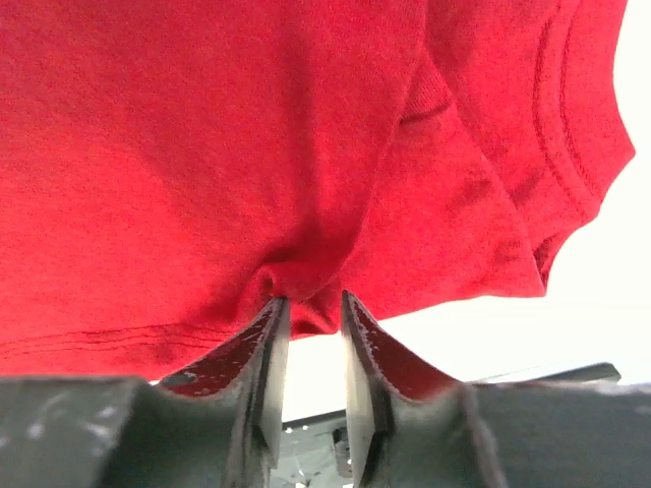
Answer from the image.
(1) What's the spatial distance between pixel x=84, y=238 and pixel x=460, y=235? Report lengths in inches.
Solution: about 5.0 inches
(2) What's the spatial distance between pixel x=396, y=203 and pixel x=381, y=142? Report lengths in inches.
Solution: about 1.0 inches
(3) What's the spatial distance between pixel x=22, y=126 and pixel x=594, y=371? Report lengths in inches.
Solution: about 13.0 inches
(4) What distance is pixel x=314, y=327 from the camera at? Report lengths in inches.
Solution: about 6.6 inches
(5) I'd like the distance from the camera to pixel x=594, y=371. Report lengths in inches.
Solution: about 10.5 inches
(6) Where along the depth axis is pixel x=84, y=238, counting from the camera? Report lengths in inches.
Solution: about 4.9 inches
(7) How far back from the lens is pixel x=460, y=235? Report lengths in inches.
Solution: about 5.8 inches
